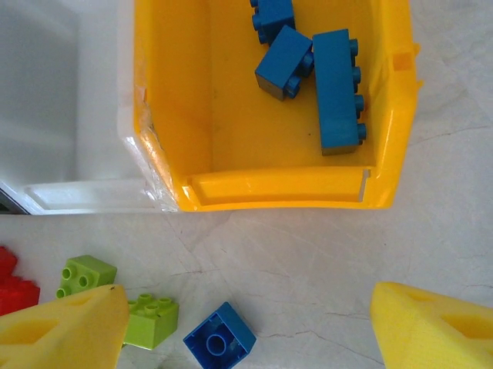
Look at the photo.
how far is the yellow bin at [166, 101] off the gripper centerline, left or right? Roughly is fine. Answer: Something like 4cm left.
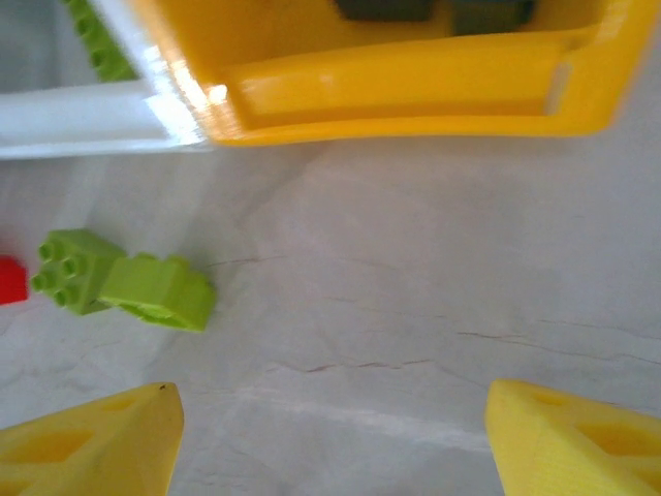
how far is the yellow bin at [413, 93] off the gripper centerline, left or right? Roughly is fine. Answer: Something like 2cm right.
